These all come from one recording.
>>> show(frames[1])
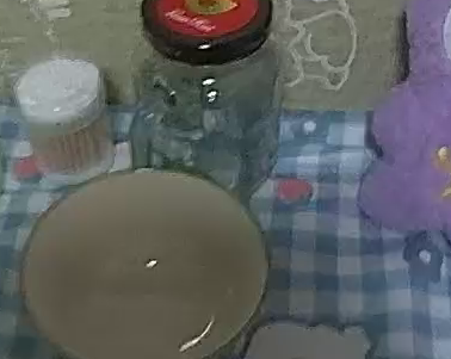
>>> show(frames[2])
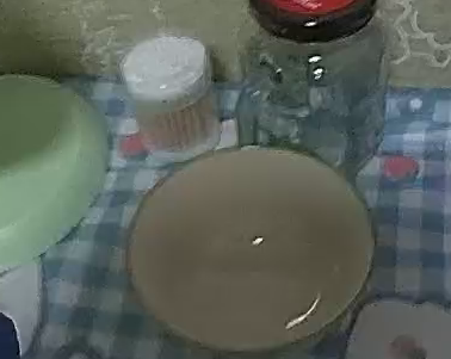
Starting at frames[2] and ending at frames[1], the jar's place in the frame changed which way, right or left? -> left
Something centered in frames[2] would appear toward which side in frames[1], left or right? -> left
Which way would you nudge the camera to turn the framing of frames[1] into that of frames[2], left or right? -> left
